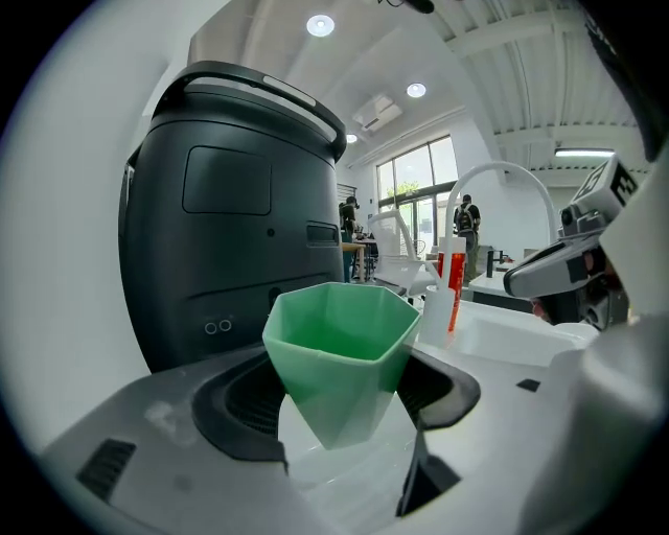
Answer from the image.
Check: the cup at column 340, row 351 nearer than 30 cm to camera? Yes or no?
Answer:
yes
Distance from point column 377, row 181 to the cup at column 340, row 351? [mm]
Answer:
Estimated: 7277 mm.
